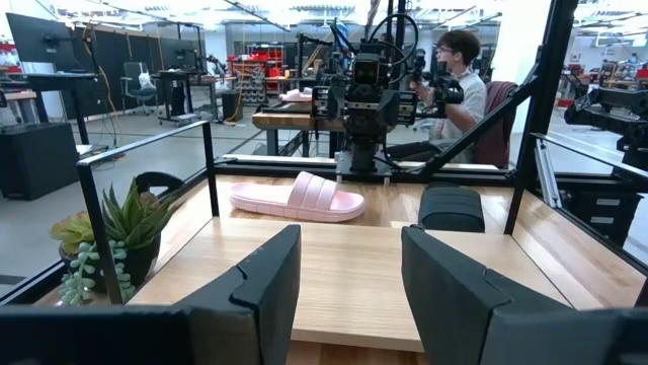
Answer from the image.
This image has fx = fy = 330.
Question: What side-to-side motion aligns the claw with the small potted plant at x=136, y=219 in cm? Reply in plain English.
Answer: The left/right displacement of the small potted plant at x=136, y=219 relative to the tool tip is 21.9 cm to the left.

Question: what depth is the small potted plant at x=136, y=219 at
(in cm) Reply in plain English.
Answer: From the lens, the small potted plant at x=136, y=219 is about 35.7 cm away.

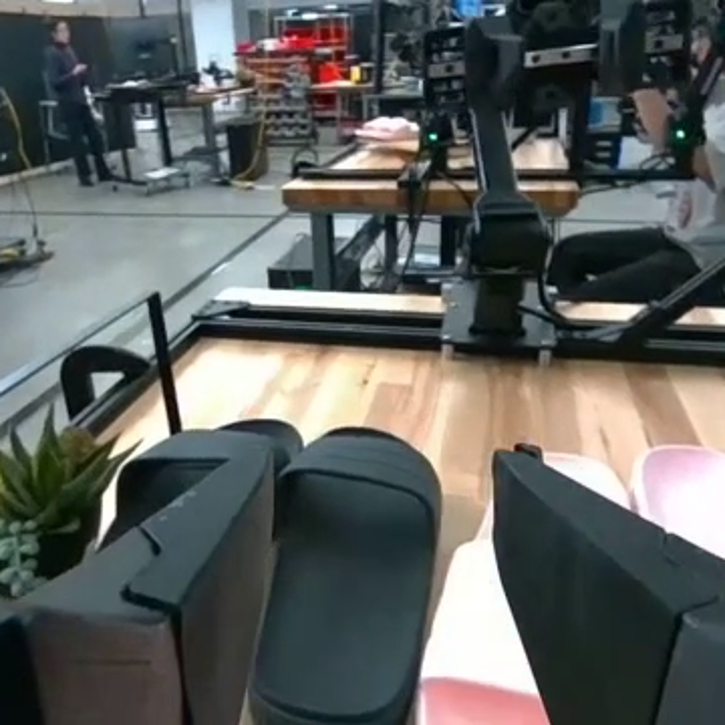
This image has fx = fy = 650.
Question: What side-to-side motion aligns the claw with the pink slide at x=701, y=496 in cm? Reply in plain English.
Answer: The left/right displacement of the pink slide at x=701, y=496 relative to the tool tip is 20.7 cm to the right.

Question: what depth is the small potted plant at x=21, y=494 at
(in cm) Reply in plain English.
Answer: From the lens, the small potted plant at x=21, y=494 is about 39.7 cm away.

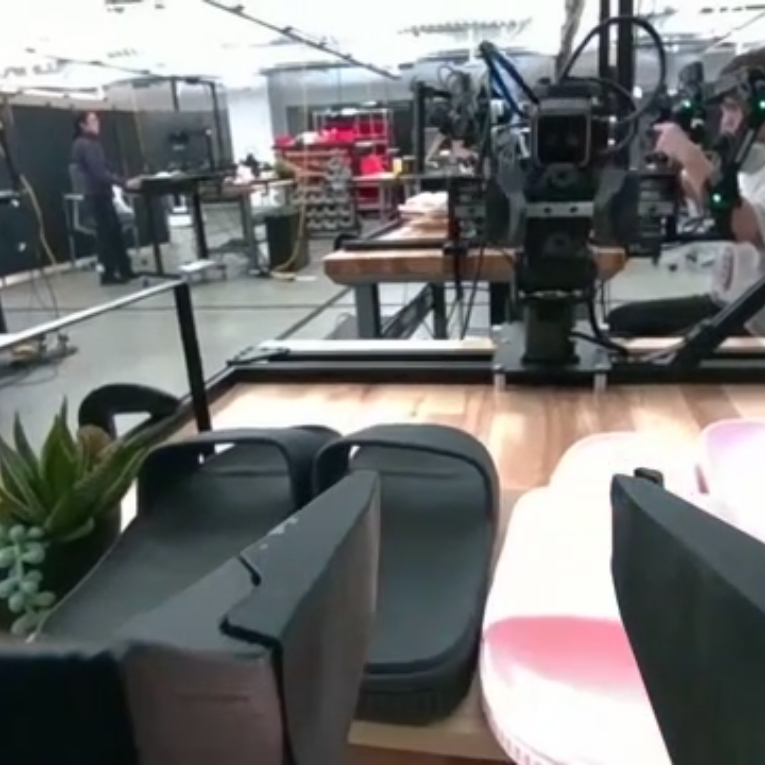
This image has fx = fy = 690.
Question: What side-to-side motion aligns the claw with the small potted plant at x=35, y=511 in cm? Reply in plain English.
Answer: The left/right displacement of the small potted plant at x=35, y=511 relative to the tool tip is 22.9 cm to the left.

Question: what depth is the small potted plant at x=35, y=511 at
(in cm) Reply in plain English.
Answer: From the lens, the small potted plant at x=35, y=511 is about 36.5 cm away.

